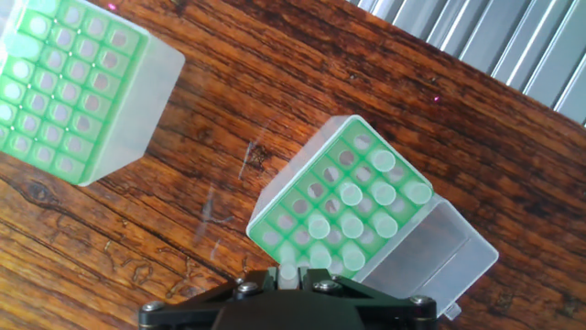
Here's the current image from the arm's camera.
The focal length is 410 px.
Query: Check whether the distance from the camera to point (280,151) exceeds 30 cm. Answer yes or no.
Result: Yes.
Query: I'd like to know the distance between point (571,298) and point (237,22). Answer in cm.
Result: 47.8 cm.
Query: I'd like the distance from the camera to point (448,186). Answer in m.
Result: 0.449 m.
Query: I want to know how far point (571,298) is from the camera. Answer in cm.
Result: 46.9 cm.
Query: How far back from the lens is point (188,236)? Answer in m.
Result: 0.452 m.
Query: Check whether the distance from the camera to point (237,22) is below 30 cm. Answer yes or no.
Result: No.
